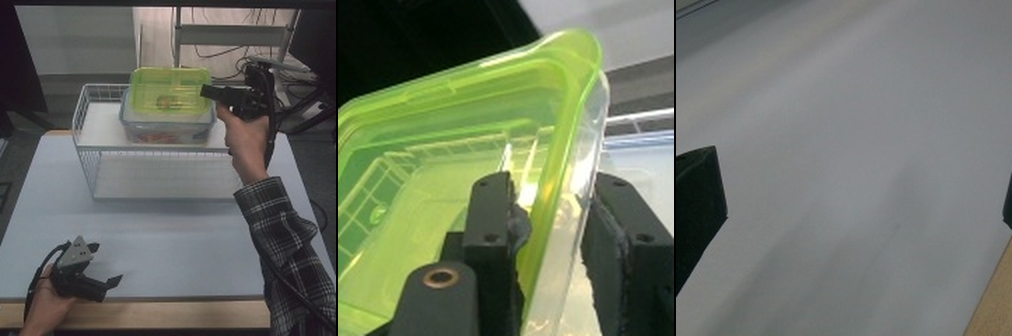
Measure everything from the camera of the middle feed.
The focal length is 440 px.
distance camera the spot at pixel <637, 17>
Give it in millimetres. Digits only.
1689
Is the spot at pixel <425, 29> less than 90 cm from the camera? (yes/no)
No
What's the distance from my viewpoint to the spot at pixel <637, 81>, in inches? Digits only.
70.5
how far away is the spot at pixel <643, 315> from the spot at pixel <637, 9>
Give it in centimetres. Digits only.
177.2
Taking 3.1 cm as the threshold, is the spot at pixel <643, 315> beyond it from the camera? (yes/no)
Yes
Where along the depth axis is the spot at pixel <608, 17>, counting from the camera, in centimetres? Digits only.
172.9
